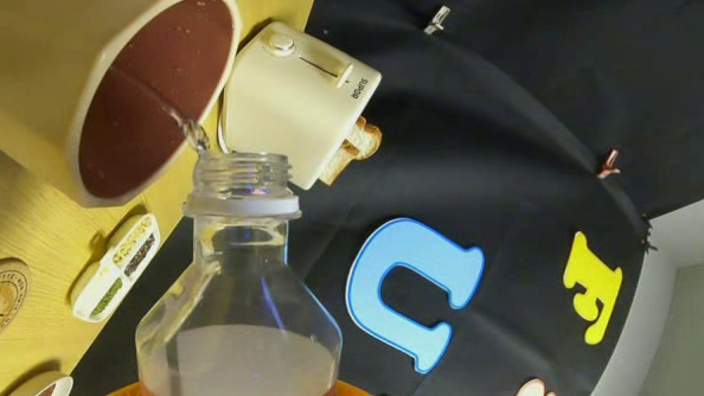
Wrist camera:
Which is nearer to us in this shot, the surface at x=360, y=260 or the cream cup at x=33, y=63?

The closer one is the cream cup at x=33, y=63.

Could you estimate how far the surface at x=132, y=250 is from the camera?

I'd say 363mm.

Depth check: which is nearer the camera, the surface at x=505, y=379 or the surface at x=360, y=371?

Looks like the surface at x=360, y=371.

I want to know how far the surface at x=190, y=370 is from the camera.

I'd estimate 83mm.

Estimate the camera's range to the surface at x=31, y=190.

183mm from the camera.

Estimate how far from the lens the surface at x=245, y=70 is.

400mm, roughly.

